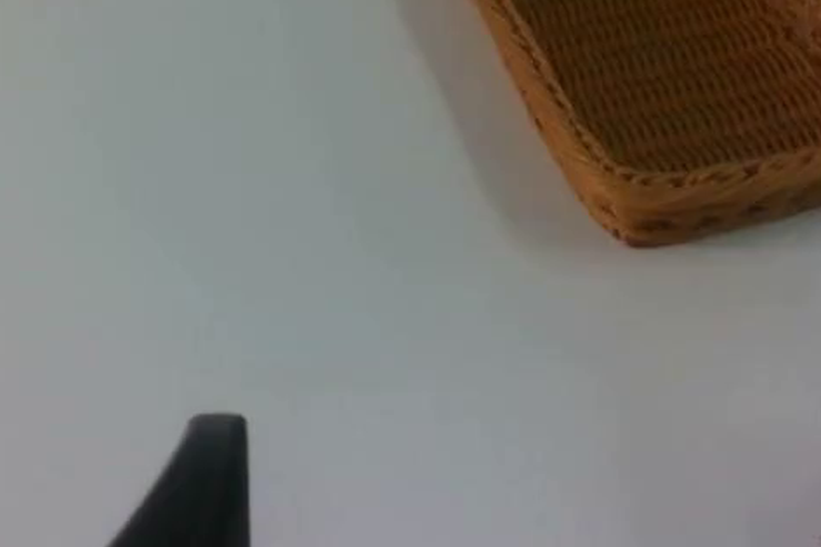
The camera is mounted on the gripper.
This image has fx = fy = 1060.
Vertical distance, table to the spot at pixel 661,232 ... 0.6 inches
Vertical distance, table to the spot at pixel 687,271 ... 0.0 inches
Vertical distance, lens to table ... 15.6 inches
